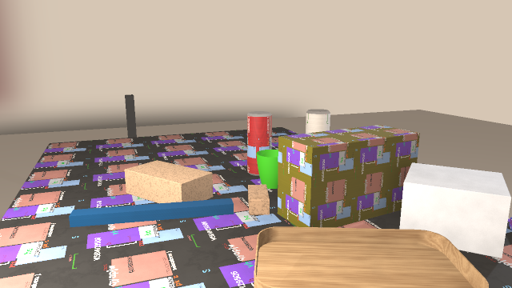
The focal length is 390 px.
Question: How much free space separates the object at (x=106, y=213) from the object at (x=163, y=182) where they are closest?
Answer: 0.4 cm

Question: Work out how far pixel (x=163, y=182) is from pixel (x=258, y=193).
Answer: 16.3 cm

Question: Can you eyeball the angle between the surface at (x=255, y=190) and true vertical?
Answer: 90°

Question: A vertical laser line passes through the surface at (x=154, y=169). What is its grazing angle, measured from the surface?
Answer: 90°

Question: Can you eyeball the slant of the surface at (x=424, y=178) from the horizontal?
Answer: 0°

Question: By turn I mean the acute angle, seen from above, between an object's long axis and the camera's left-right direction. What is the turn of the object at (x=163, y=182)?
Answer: 35°

